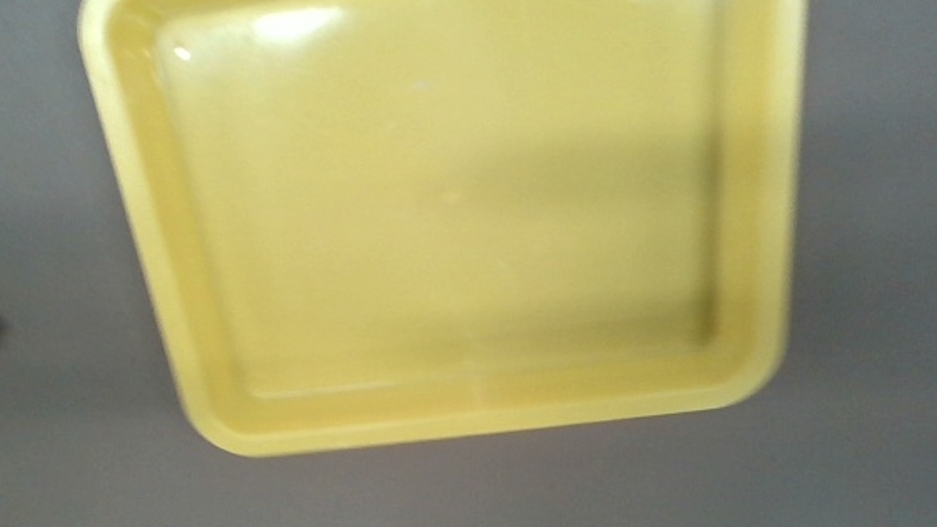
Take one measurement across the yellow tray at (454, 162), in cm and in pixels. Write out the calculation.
Physical size: about 33.6 cm
Edge pixels: (127, 206), (795, 134)
Apparent size = sqrt((795 - 127)^2 + (206 - 134)^2) = 672 px
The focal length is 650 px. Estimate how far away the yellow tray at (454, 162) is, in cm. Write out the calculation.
Depth = focal length * physical size / apparent size = 650 * 33.6 / 672 = 32.5 cm
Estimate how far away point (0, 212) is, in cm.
36.4
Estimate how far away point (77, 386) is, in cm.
40.1
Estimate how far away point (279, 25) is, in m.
0.324
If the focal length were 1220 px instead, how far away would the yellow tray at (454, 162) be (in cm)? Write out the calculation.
Depth = focal length * physical size / apparent size = 1220 * 33.6 / 672 = 61.0 cm
